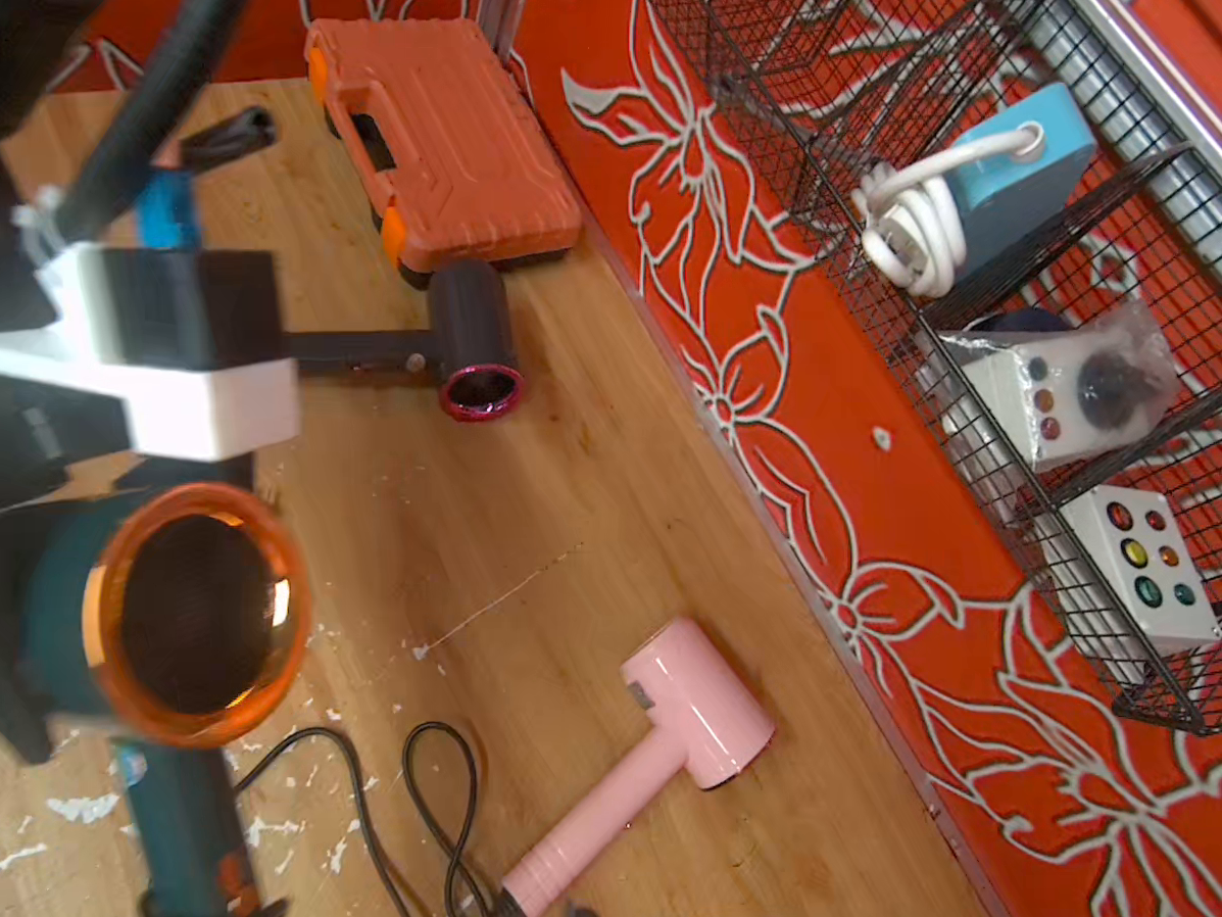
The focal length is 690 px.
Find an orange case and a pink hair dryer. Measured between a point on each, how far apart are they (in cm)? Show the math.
Orange case: at (470, 197), depth ≈ 64.4 cm
Pink hair dryer: at (707, 737), depth ≈ 51.6 cm
Gap across the image ≈ 48.2 cm
Depth gap = 64.4 - 51.6 = 12.8 cm
Total distance = √(gap across the image² + depth gap²) = √(48.2² + 12.8²) = 49.9 cm
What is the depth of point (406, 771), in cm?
49.5
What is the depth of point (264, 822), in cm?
45.8
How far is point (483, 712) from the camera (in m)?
0.531
